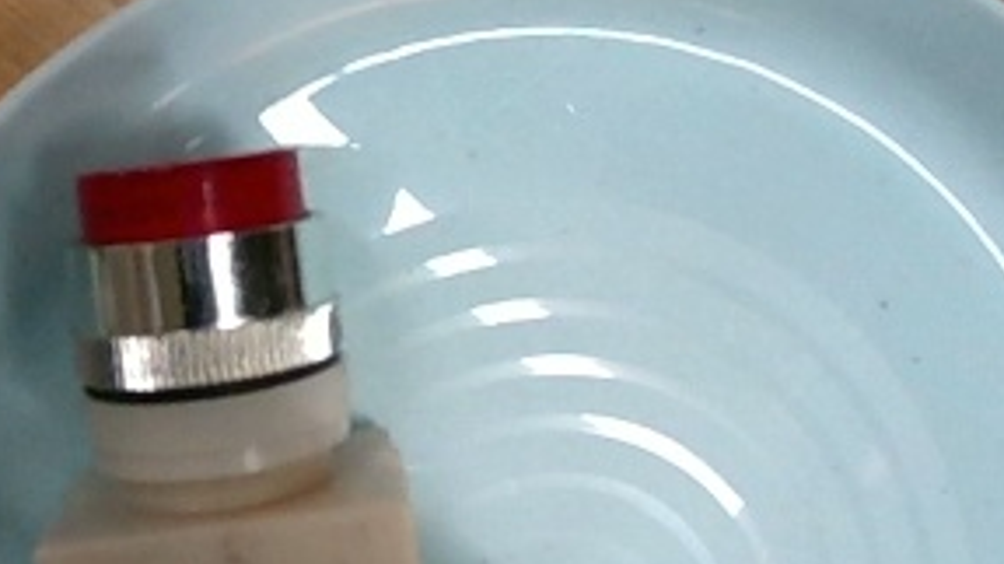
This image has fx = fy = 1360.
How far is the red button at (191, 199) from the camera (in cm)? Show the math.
Real span ≈ 2.1 cm
Edge pixels: (83, 213), (298, 186)
Span in the image = √((298 - 83)² + (213 - 186)²) = 217 px
Distance from the camera = focal length × real span / span in the image = 1360 × 2.1 / 217 = 13.2 cm
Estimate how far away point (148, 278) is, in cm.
12.8
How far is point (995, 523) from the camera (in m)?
0.17
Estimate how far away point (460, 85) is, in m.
0.16
